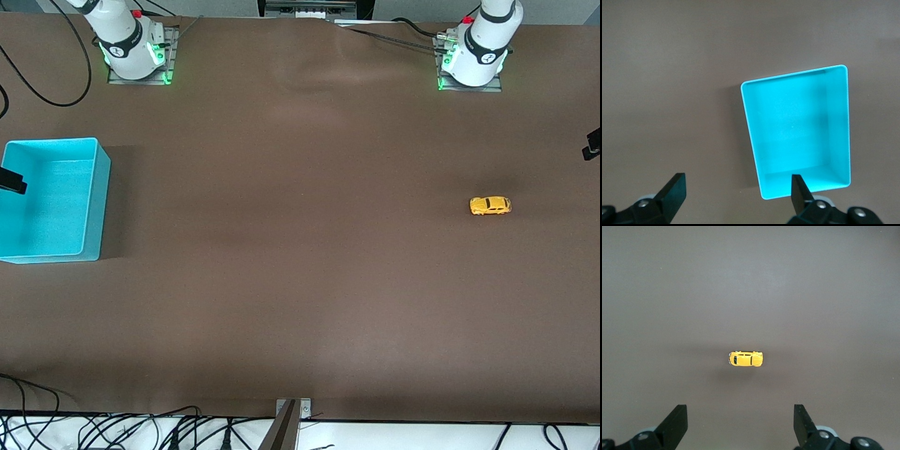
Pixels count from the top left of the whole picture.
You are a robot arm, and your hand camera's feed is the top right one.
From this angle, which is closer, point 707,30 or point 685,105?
point 707,30

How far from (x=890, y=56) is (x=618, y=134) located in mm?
812

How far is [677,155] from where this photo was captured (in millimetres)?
553

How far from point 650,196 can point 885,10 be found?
87.8 cm

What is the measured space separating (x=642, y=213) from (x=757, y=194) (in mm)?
544

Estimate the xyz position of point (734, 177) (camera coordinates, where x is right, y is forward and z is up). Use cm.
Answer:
(-5.7, 57.5, -20.5)

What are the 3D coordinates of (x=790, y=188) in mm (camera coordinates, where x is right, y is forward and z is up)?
(106, 500, -211)

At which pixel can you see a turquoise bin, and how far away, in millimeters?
(797, 126), 535 millimeters

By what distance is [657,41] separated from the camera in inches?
18.57

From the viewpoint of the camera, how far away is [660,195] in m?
0.116

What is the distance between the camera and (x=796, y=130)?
538 millimetres

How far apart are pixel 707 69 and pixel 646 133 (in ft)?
0.877

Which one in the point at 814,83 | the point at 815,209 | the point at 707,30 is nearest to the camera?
the point at 815,209

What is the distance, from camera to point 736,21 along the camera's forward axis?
0.463m

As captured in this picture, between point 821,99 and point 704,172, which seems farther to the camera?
point 704,172

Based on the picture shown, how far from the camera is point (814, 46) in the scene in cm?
48.1

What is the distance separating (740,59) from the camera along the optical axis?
486 millimetres

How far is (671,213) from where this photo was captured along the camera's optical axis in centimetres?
12.2
